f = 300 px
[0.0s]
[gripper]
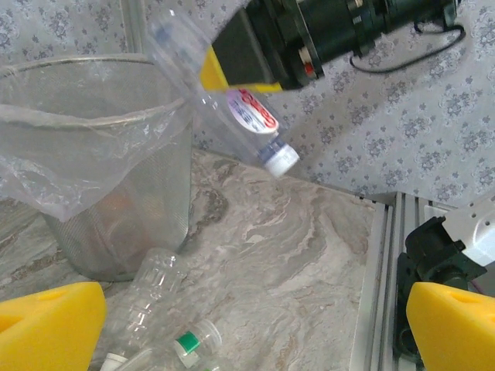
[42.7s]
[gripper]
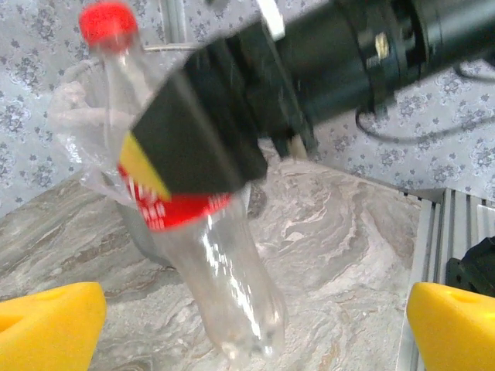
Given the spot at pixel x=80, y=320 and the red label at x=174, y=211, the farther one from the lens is the red label at x=174, y=211.
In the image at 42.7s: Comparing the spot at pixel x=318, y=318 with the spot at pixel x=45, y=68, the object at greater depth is the spot at pixel x=45, y=68.
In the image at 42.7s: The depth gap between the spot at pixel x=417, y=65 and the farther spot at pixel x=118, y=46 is 3.5 cm.
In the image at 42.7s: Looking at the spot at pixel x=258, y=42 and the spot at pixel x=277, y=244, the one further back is the spot at pixel x=277, y=244.
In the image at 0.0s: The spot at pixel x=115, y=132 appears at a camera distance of 30.9 cm.
